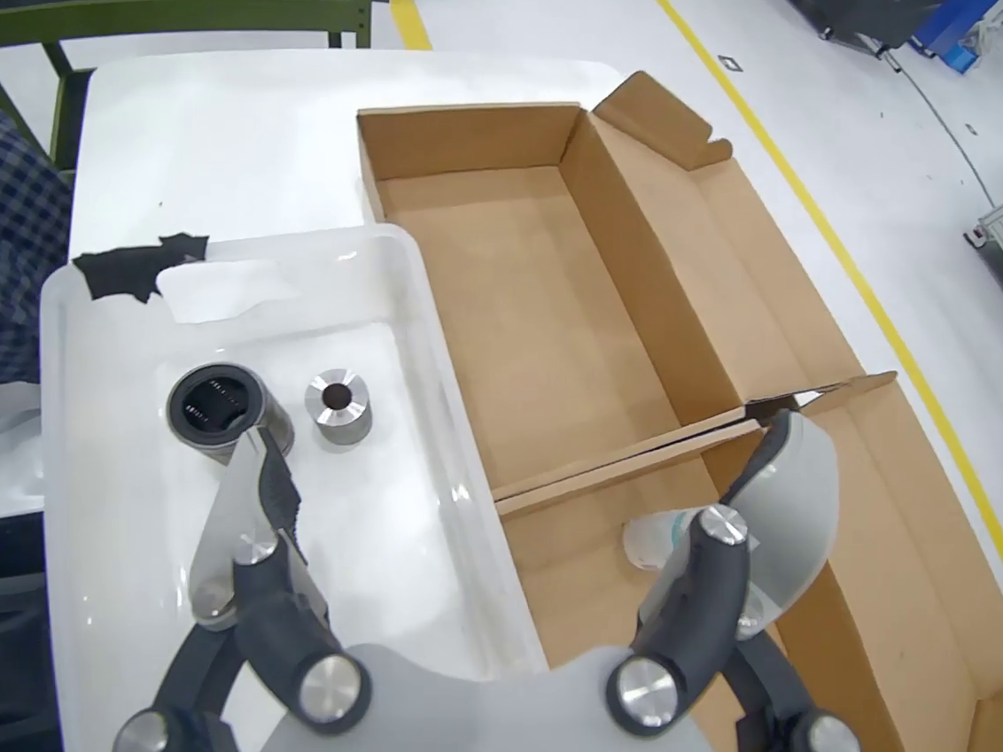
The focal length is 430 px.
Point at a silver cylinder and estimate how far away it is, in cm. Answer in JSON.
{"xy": [335, 398], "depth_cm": 27.4}
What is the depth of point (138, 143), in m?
0.354
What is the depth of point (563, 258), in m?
0.407
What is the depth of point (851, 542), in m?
0.312
